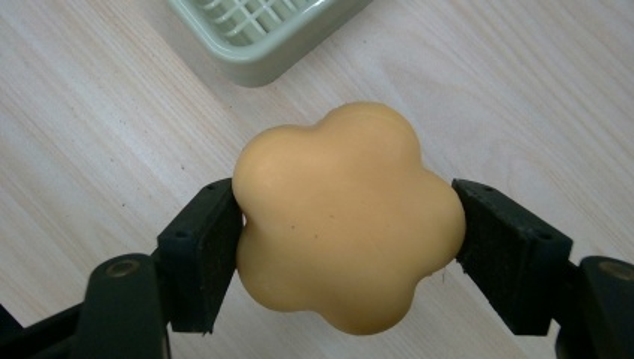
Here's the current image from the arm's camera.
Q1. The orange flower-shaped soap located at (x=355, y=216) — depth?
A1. 77 millimetres

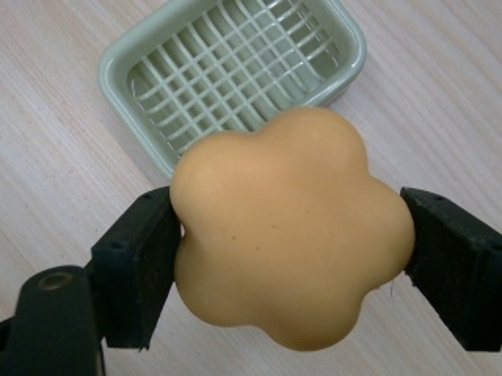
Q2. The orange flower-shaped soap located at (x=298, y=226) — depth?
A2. 77 millimetres

